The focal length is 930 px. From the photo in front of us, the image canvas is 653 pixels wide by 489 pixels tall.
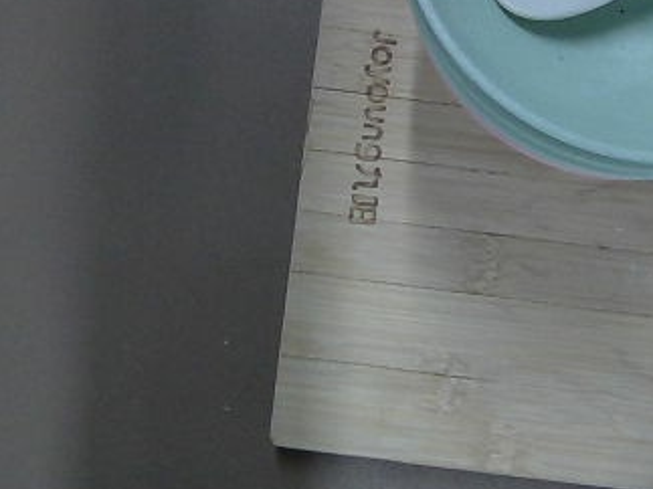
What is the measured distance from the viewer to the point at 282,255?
1.174 ft

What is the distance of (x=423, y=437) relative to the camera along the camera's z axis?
34.0 cm

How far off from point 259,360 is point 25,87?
136mm

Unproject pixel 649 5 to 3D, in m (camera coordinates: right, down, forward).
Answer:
(0.096, -0.071, 0.265)

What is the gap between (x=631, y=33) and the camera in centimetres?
26.5

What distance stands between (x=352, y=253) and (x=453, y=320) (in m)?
0.043

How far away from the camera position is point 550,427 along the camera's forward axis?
0.332 meters

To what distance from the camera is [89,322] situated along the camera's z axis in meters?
0.371

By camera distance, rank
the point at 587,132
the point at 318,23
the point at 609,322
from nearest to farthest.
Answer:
the point at 587,132 < the point at 609,322 < the point at 318,23

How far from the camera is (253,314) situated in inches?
14.22

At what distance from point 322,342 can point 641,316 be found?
115mm

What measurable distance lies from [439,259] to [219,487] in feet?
0.400

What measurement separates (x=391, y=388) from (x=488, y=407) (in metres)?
0.035

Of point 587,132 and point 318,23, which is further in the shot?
point 318,23

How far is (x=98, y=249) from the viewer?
369 millimetres

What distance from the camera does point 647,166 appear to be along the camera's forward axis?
22.0 cm

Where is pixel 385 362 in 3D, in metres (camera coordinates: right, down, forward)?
(0.021, 0.042, 0.340)

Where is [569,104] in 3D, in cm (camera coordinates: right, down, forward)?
(6.8, -3.9, 25.4)

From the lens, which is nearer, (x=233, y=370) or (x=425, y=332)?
(x=425, y=332)

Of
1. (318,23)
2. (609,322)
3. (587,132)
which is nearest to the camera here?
(587,132)

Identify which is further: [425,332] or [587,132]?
[425,332]

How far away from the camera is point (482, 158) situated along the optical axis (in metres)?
0.329

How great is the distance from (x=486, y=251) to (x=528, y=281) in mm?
19
